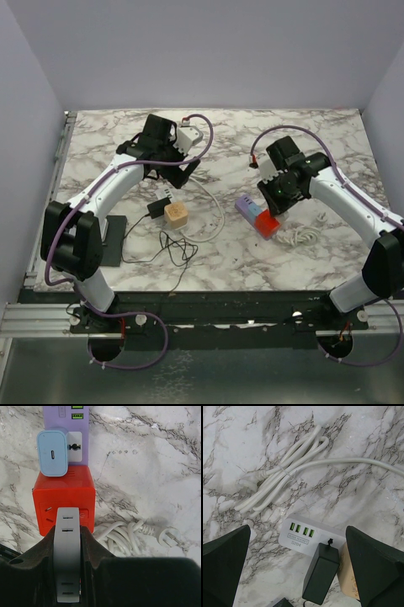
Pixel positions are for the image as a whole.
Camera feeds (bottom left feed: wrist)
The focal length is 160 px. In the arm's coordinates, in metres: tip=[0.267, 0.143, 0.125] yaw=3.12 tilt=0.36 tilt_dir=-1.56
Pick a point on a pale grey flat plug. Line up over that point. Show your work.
Pale grey flat plug: at (68, 565)
Spot straight below the gripper: (72, 529)
Gap right in the image ≈ 0.001 m
Gap up in the image ≈ 0.014 m, ignoring height (the point only appears below the landing spot because of the viewpoint)
Image right, in the arm's axes = (cos(yaw), sin(yaw)) = (cos(3.12), sin(3.12)) = (-1.000, 0.022)
Image up, in the arm's axes = (-sin(yaw), cos(yaw)) = (-0.022, -1.000)
Move = gap right * image right + gap up * image up = 0.001 * (-1.000, 0.022) + 0.014 * (-0.022, -1.000) = (-0.001, -0.014) m
New position = tip + move = (0.267, 0.143) + (-0.001, -0.014) = (0.266, 0.129) m
Distance to move = sqrt((-0.001)^2 + (-0.014)^2) = 0.014 m
Already lined up (within 0.02 m)? 0.014 < 0.02, so yes
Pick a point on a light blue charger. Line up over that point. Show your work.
Light blue charger: at (53, 452)
Spot straight below the gripper: (72, 529)
Gap right in the image ≈ -0.017 m
Gap up in the image ≈ 0.060 m
Image right, in the arm's axes = (cos(yaw), sin(yaw)) = (cos(3.12), sin(3.12)) = (-1.000, 0.022)
Image up, in the arm's axes = (-sin(yaw), cos(yaw)) = (-0.022, -1.000)
Move = gap right * image right + gap up * image up = -0.017 * (-1.000, 0.022) + 0.060 * (-0.022, -1.000) = (0.016, -0.060) m
New position = tip + move = (0.267, 0.143) + (0.016, -0.060) = (0.283, 0.083) m
Distance to move = sqrt(0.016^2 + (-0.060)^2) = 0.062 m
Already lined up (within 0.02 m)? 0.062 >= 0.02, so no
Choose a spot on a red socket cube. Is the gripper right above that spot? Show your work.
Red socket cube: at (65, 498)
Spot straight below the gripper: (72, 529)
Gap right in the image ≈ -0.007 m
Gap up in the image ≈ 0.022 m
Image right, in the arm's axes = (cos(yaw), sin(yaw)) = (cos(3.12), sin(3.12)) = (-1.000, 0.022)
Image up, in the arm's axes = (-sin(yaw), cos(yaw)) = (-0.022, -1.000)
Move = gap right * image right + gap up * image up = -0.007 * (-1.000, 0.022) + 0.022 * (-0.022, -1.000) = (0.007, -0.022) m
New position = tip + move = (0.267, 0.143) + (0.007, -0.022) = (0.274, 0.121) m
Distance to move = sqrt(0.007^2 + (-0.022)^2) = 0.023 m
Lined up (within 0.02 m)? 0.023 >= 0.02, so no
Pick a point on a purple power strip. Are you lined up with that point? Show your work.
Purple power strip: at (83, 443)
Spot straight below the gripper: (72, 529)
Gap right in the image ≈ 0.012 m
Gap up in the image ≈ 0.061 m
Image right, in the arm's axes = (cos(yaw), sin(yaw)) = (cos(3.12), sin(3.12)) = (-1.000, 0.022)
Image up, in the arm's axes = (-sin(yaw), cos(yaw)) = (-0.022, -1.000)
Move = gap right * image right + gap up * image up = 0.012 * (-1.000, 0.022) + 0.061 * (-0.022, -1.000) = (-0.013, -0.061) m
New position = tip + move = (0.267, 0.143) + (-0.013, -0.061) = (0.254, 0.082) m
Distance to move = sqrt((-0.013)^2 + (-0.061)^2) = 0.062 m
Lined up (within 0.02 m)? 0.062 >= 0.02, so no
